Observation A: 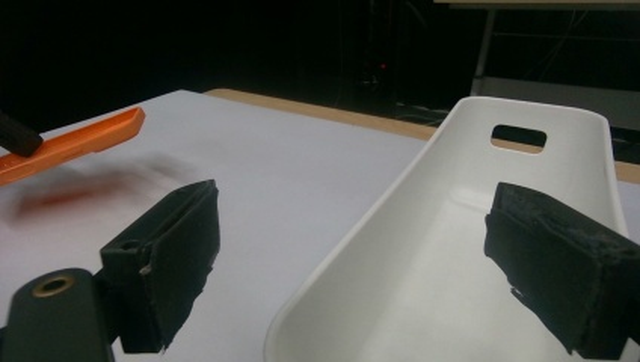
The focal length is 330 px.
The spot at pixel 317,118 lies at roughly 50.6 cm from the camera.
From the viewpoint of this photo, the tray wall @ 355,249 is 14.1 cm away.
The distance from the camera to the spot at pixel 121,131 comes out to 28.8 cm.
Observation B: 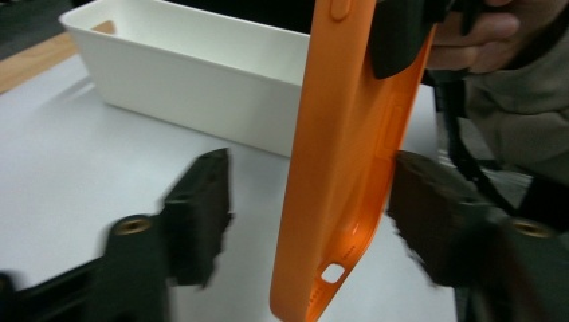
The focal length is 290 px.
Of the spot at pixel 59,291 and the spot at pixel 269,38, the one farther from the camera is the spot at pixel 269,38.
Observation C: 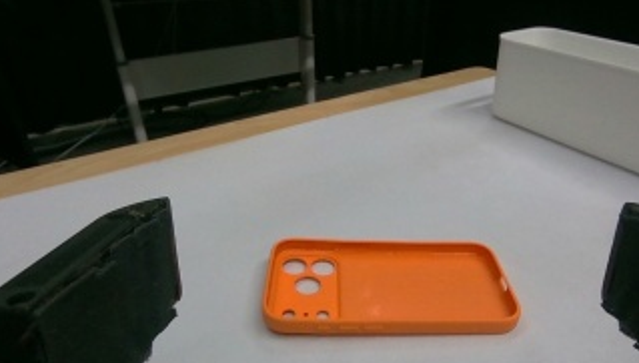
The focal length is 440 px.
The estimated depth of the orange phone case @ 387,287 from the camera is 27.4 cm.
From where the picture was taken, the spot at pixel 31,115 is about 190.9 cm away.
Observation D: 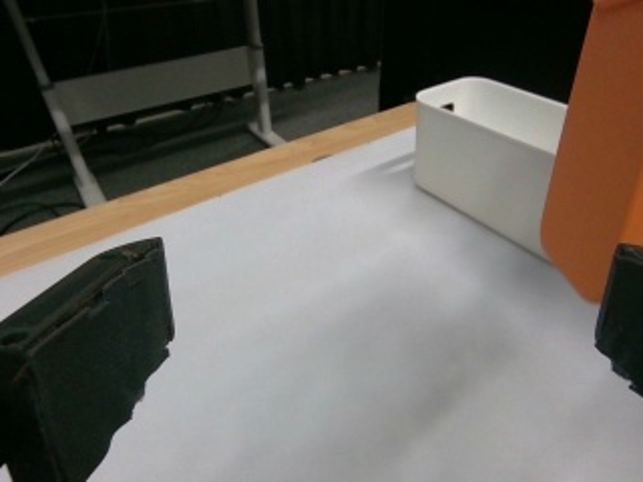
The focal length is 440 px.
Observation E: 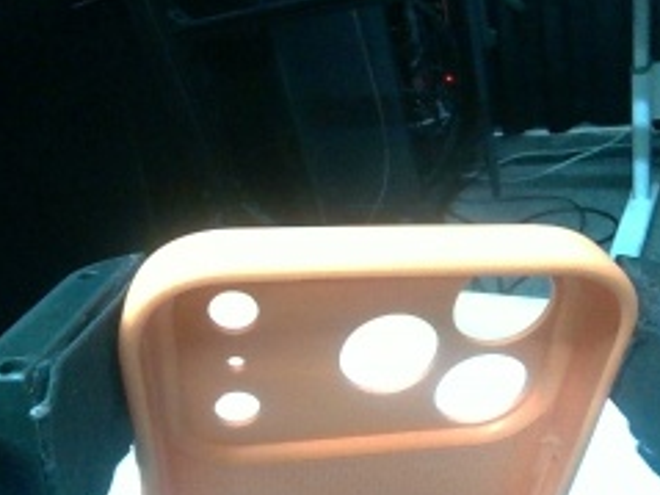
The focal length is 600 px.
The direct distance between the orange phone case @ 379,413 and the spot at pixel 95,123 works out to 140.9 cm.
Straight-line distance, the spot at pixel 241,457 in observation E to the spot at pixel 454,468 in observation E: 3.3 cm.
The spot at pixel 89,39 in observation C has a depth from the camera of 188.3 cm.
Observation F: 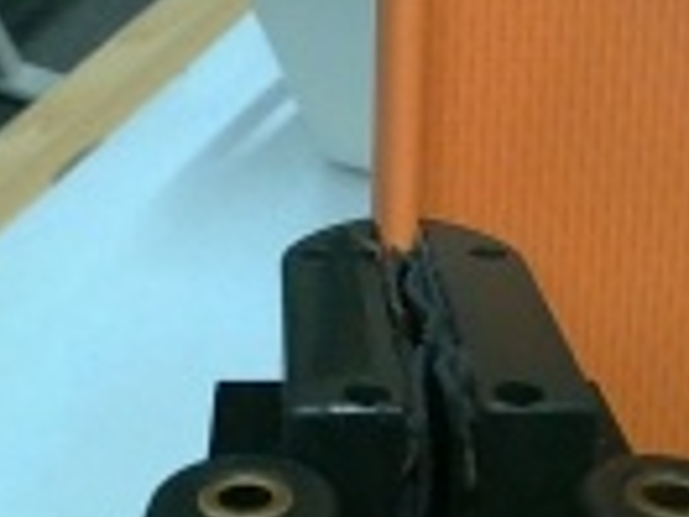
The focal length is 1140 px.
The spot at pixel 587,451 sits 7.6 cm from the camera.
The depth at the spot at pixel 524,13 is 10.9 cm.
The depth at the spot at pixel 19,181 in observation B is 25.4 cm.
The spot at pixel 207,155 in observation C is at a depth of 44.8 cm.
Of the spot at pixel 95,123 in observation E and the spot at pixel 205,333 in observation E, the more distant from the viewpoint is the spot at pixel 95,123 in observation E.
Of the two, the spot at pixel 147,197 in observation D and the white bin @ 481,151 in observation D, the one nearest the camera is the white bin @ 481,151 in observation D.
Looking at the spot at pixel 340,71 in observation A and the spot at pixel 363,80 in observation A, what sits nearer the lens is the spot at pixel 340,71 in observation A.
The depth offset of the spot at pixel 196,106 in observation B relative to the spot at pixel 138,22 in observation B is -5.4 cm.
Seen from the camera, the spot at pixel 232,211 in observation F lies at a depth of 40.2 cm.
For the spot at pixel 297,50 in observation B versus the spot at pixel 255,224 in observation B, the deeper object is the spot at pixel 297,50 in observation B.
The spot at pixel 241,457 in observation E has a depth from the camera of 9.0 cm.
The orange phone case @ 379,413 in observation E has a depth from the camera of 9.1 cm.
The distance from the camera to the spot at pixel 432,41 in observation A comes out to 191.1 cm.
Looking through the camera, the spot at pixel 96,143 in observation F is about 50.2 cm away.
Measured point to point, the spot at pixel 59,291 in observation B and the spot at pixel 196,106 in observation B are 24.8 cm apart.
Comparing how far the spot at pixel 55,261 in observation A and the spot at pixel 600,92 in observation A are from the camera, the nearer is the spot at pixel 55,261 in observation A.
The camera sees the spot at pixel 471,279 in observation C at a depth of 27.9 cm.
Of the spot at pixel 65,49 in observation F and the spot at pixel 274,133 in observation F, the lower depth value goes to the spot at pixel 274,133 in observation F.
